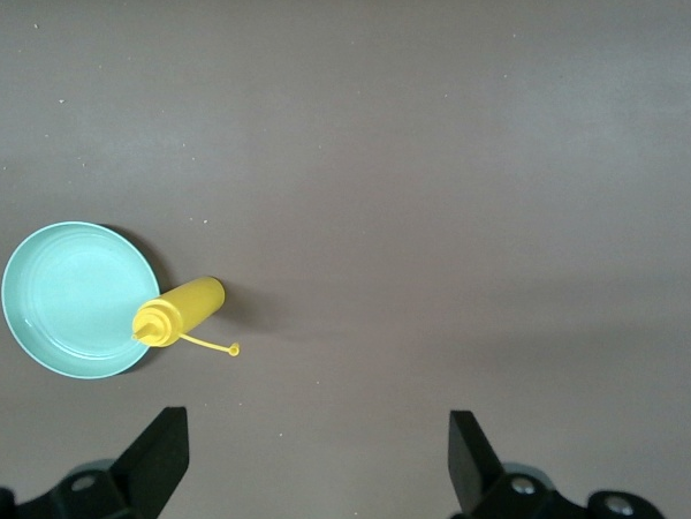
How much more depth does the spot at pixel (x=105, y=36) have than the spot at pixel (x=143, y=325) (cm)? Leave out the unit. 11.2
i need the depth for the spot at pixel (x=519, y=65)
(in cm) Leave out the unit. 51.1
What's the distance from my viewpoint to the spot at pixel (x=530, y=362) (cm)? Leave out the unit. 56.0
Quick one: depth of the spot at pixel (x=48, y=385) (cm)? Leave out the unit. 59.4
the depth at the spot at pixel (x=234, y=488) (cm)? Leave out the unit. 60.4
